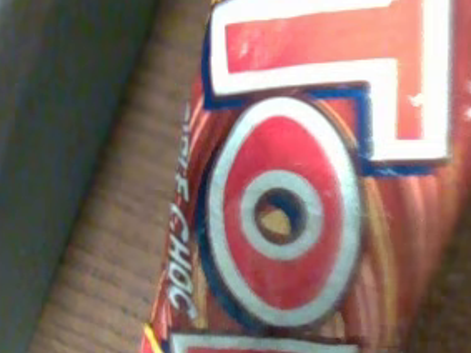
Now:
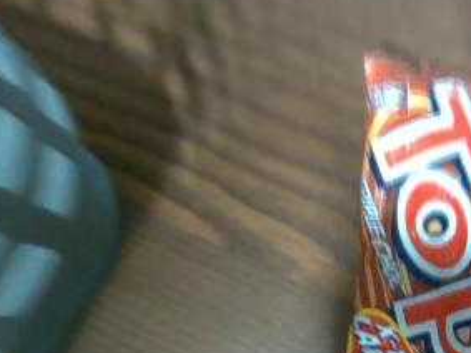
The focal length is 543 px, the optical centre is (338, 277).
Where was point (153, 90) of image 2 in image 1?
out of view
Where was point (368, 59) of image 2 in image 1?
out of view
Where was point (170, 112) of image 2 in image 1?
out of view
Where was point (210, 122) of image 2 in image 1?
out of view
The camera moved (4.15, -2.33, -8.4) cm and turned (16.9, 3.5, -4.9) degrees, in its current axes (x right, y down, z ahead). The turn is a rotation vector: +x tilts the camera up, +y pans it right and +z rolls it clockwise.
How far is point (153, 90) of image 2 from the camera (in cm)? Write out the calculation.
Match in image 1: out of view, so can't triangulate
Estimated depth ≈ 20.3 cm
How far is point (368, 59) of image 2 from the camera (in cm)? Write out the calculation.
Match in image 1: out of view, so can't triangulate
Estimated depth ≈ 19.3 cm
